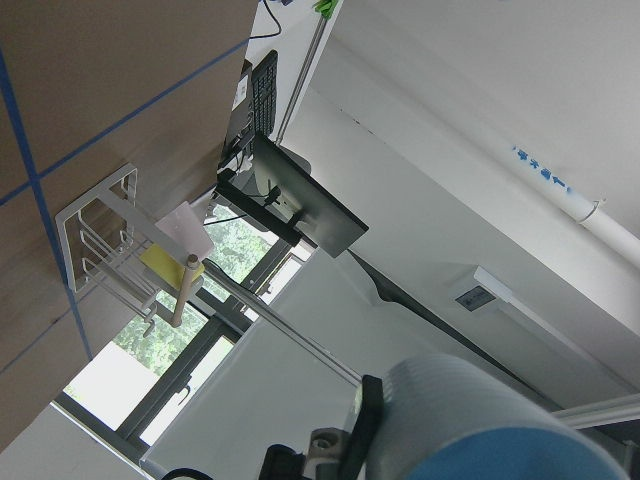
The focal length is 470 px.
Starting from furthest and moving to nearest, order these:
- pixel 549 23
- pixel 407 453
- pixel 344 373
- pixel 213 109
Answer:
pixel 549 23 > pixel 344 373 > pixel 213 109 > pixel 407 453

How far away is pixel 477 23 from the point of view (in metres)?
2.39

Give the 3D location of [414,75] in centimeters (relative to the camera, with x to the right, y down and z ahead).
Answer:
(49.1, -87.5, 243.3)

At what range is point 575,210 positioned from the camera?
7.877ft

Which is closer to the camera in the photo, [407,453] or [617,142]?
[407,453]

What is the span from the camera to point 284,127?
1704 mm

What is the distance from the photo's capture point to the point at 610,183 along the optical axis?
2.59 meters

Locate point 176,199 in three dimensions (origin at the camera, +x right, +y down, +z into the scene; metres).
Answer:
(-0.290, -0.087, 0.938)

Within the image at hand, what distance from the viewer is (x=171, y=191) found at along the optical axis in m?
0.89

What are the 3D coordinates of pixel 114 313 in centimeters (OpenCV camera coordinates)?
(-47.9, 16.5, 108.1)

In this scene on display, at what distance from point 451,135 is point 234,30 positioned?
202.6 cm

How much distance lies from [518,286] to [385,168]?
97.0cm

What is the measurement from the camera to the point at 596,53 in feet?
7.23

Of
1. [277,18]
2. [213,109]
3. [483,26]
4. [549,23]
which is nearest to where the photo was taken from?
[213,109]

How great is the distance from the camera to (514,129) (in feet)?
8.77

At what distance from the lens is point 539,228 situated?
2421 mm

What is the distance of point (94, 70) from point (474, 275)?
7.716 ft

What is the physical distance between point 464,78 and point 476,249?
0.97m

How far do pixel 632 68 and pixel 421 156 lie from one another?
104.0cm

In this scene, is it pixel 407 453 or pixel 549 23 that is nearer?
pixel 407 453

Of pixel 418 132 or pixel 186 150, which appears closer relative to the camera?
pixel 186 150

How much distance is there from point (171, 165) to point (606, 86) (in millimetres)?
2311

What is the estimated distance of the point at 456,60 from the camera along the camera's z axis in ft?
8.47
